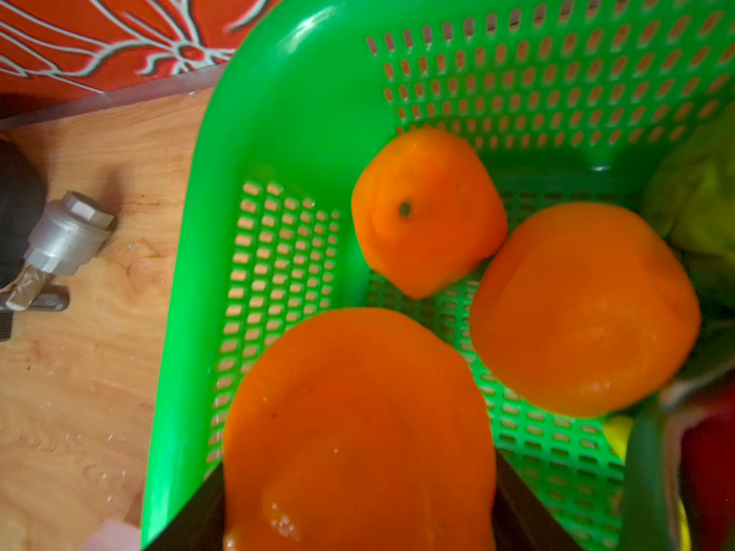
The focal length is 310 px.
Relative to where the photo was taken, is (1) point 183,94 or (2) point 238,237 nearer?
(2) point 238,237

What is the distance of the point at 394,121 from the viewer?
15.1cm

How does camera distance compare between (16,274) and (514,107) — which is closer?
(514,107)

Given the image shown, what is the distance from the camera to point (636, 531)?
9.9cm

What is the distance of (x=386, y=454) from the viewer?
0.205 feet

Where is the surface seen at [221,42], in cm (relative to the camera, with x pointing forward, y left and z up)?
(25.8, 12.6, 18.8)

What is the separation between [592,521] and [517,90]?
0.184 meters

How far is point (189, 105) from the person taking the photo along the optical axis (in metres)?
0.267

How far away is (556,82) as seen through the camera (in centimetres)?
11.9

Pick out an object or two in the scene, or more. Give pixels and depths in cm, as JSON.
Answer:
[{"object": "orange fruit", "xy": [361, 419], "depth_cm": 6.5}]

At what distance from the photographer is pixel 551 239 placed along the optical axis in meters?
0.106

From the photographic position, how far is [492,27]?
10.6cm

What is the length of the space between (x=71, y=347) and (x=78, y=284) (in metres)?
0.059

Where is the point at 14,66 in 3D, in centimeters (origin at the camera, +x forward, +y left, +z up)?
(30.8, 36.7, 20.4)

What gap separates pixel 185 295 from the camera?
0.122 meters

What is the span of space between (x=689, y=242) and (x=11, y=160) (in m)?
0.545

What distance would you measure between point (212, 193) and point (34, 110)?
0.486m

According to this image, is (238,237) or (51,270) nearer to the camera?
(238,237)
